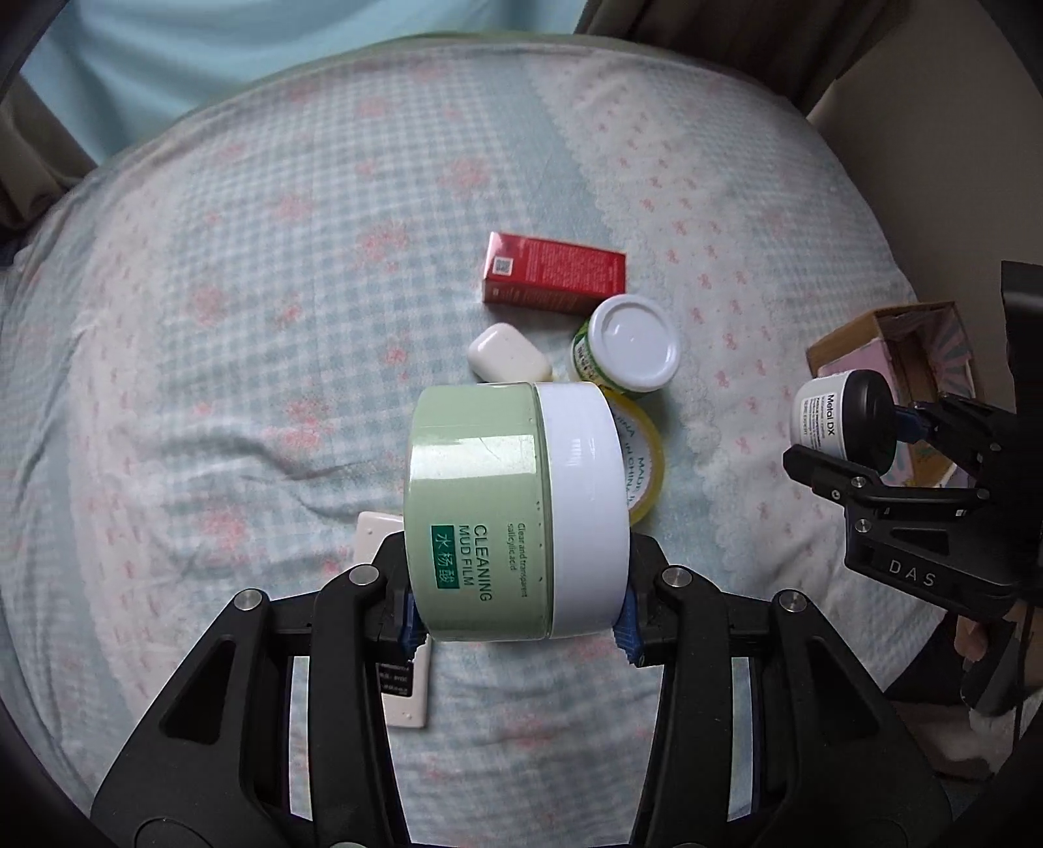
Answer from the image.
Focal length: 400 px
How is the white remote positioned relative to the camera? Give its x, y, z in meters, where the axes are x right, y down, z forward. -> (-0.075, 0.206, 0.203)
